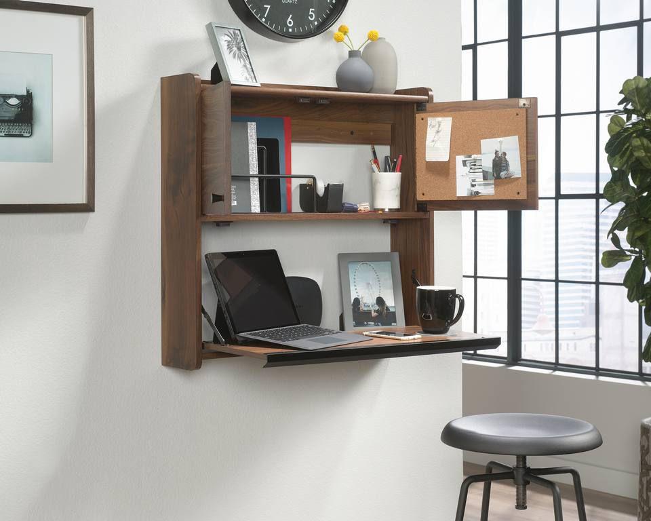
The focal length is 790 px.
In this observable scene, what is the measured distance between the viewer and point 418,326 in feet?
8.60

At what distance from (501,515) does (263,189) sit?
2.09m

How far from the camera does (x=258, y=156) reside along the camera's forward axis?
7.88ft

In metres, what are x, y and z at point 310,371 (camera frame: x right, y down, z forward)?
(-0.05, 0.36, 2.58)

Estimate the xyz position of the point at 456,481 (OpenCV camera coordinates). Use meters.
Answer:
(0.47, 0.80, 2.85)

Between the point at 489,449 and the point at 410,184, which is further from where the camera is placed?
the point at 410,184

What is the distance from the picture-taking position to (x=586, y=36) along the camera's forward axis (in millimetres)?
4105

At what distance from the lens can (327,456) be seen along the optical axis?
2.61 meters

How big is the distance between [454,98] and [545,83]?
170 cm

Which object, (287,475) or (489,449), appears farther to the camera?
(287,475)

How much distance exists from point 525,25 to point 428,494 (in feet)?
8.91

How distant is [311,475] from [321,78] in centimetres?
129

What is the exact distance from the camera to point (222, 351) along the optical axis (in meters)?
2.27

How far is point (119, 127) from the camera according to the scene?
2.26 m

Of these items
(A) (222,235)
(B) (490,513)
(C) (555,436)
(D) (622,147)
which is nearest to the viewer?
(C) (555,436)

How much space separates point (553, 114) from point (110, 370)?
291 cm

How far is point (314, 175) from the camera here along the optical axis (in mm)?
2553

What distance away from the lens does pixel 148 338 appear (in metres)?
2.32

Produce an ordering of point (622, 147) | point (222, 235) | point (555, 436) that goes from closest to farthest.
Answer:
1. point (555, 436)
2. point (222, 235)
3. point (622, 147)

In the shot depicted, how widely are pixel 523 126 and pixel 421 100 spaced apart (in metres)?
0.33

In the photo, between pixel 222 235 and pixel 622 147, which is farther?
pixel 622 147

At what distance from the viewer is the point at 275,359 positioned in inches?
81.1

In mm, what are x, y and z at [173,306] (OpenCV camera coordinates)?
(-435, 131, 2275)
